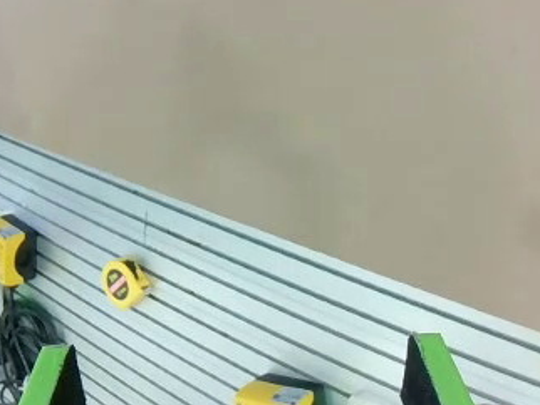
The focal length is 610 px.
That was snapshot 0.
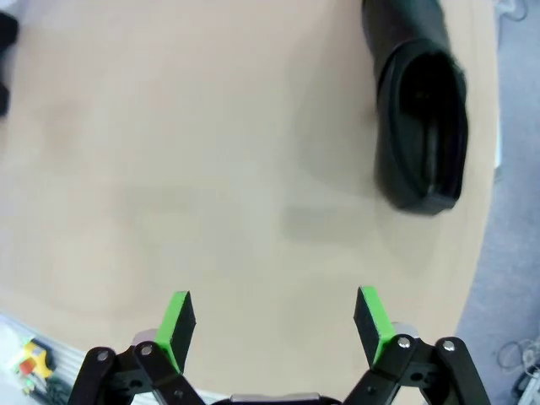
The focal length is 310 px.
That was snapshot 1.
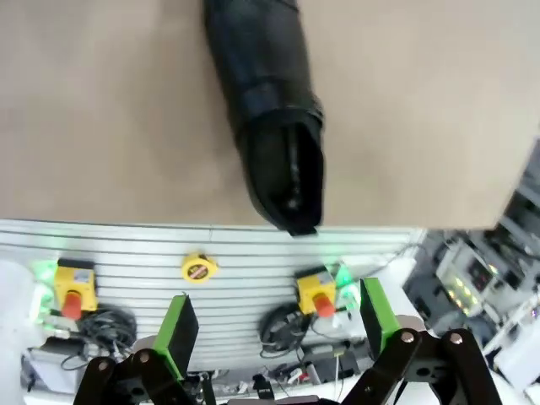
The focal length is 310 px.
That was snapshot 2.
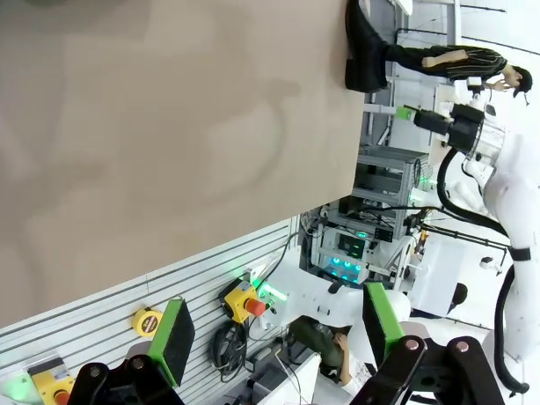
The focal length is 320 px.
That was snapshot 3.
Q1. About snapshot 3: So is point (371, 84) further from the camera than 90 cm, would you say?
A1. no

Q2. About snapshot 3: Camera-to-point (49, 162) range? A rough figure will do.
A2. It's 27 cm away.

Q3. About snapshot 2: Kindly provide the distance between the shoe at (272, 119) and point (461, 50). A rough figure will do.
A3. Just about 31 cm.

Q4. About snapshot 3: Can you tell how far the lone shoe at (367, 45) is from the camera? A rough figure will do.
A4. 67 cm, roughly.

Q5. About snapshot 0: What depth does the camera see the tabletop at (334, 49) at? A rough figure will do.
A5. 37 cm or so.

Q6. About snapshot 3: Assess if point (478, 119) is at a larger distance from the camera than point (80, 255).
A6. yes

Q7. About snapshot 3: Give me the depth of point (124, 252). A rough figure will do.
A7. Roughly 38 cm from the viewpoint.

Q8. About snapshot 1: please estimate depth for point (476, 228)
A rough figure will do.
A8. Approximately 28 cm.

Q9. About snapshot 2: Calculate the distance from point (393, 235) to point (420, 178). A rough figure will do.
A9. 29 cm or so.

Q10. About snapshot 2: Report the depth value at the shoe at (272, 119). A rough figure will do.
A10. I'd say 21 cm.

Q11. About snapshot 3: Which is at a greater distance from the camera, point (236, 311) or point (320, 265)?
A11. point (320, 265)

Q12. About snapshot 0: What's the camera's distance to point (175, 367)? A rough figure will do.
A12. It's about 72 cm away.

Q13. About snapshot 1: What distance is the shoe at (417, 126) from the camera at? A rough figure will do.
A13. Roughly 21 cm.

